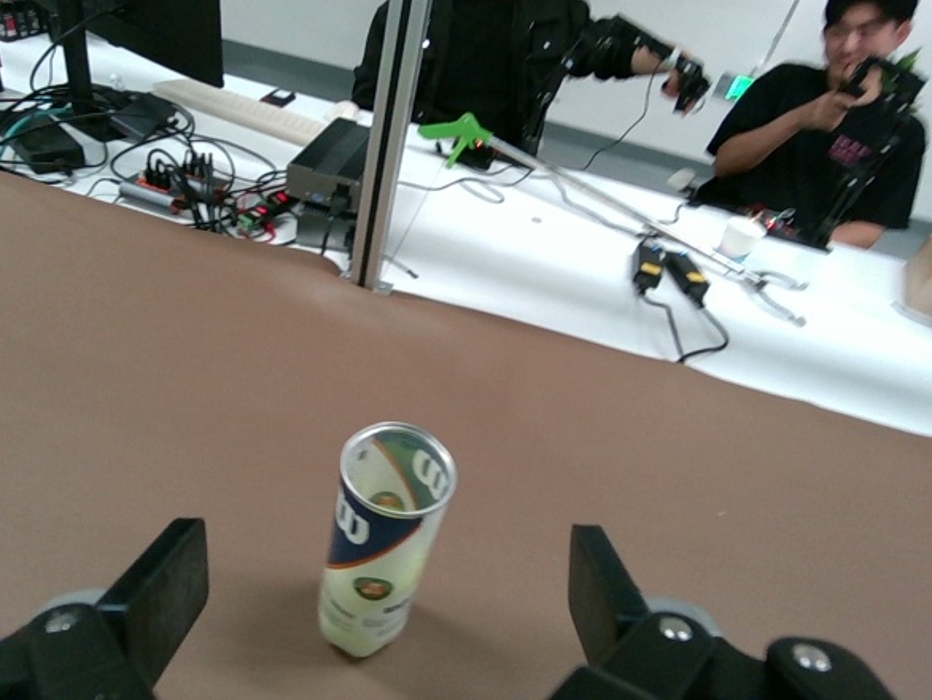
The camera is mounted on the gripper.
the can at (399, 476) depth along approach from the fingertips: 275 mm
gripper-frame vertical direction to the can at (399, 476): down
